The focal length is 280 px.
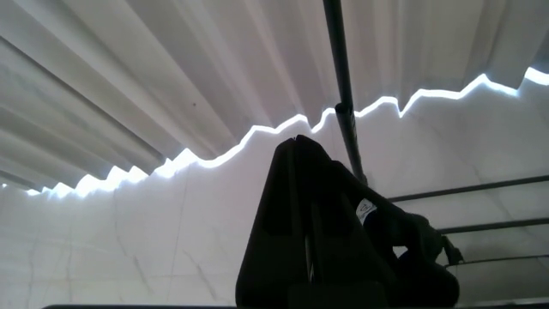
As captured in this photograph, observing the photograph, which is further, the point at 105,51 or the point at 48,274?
the point at 48,274

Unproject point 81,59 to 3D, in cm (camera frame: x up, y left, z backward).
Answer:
(32.7, 64.8, -93.0)

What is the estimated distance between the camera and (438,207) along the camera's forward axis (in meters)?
1.04

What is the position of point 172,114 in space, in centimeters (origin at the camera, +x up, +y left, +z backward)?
(17.9, 43.2, -119.4)

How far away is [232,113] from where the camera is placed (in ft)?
4.43

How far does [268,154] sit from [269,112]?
21.7 centimetres

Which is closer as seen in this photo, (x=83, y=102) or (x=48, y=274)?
(x=83, y=102)

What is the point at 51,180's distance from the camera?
1.61 m

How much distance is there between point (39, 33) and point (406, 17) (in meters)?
1.18

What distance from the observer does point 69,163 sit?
57.61 inches

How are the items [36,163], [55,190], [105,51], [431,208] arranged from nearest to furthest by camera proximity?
[105,51]
[431,208]
[36,163]
[55,190]

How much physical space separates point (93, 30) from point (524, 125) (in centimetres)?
155.0

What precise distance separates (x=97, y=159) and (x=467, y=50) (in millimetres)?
1809

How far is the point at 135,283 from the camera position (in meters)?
1.28

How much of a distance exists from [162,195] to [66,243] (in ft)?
2.07

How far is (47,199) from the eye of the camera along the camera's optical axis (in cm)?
167.7

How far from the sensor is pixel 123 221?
4.724 feet

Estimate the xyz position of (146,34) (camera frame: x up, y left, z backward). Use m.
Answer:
(0.402, 0.421, -0.913)

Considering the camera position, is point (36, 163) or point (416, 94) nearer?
point (416, 94)

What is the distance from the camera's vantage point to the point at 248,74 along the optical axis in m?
1.15

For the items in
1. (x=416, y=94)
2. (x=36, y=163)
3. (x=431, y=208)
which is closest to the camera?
(x=431, y=208)

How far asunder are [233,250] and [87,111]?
2.715 ft

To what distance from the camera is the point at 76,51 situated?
888mm
